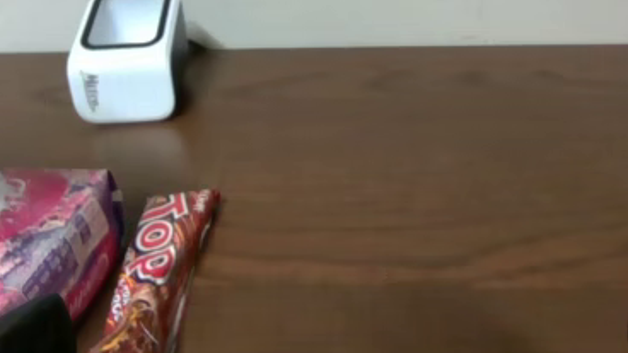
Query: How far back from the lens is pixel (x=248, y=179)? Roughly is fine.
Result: 0.41 metres
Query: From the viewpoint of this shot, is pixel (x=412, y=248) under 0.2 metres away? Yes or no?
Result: no
